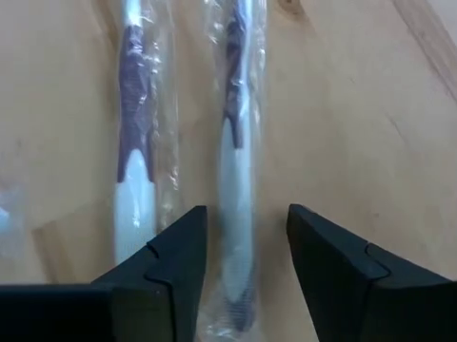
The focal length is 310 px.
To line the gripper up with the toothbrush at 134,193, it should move 43 millimeters to the left and 8 millimeters up.
